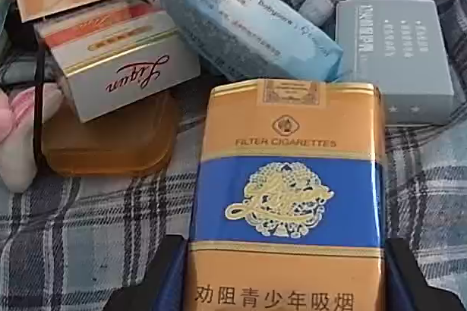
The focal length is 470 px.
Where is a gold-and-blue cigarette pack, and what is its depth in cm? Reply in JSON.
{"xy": [283, 281], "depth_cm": 10.6}
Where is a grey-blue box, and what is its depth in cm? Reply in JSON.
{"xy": [393, 45], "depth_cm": 18.9}
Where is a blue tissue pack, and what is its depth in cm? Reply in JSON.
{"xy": [225, 14], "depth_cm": 15.4}
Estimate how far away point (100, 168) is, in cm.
18.4
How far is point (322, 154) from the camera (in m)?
0.12
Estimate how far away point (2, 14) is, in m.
0.23
